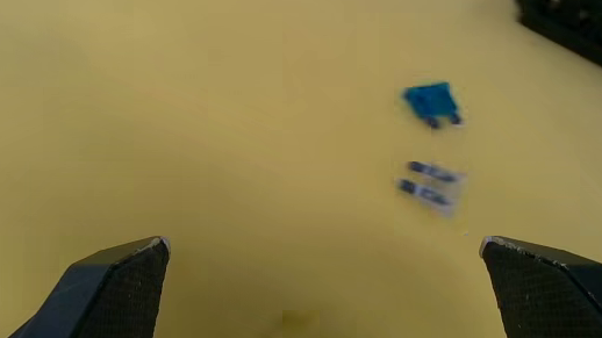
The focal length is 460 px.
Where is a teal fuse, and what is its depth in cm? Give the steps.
Position in the image: (431, 101)
Endpoints: (411, 109), (456, 102)
Span in pixels = sqrt((456 - 411)**2 + (109 - 102)**2) = 46 px
Actual span ~ 1.7 cm
Depth = focal length * actual span / span in pixels = 460 * 1.7 / 46 = 17.0 cm
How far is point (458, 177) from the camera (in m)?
0.160
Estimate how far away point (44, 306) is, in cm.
6.7
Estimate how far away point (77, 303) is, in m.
0.066
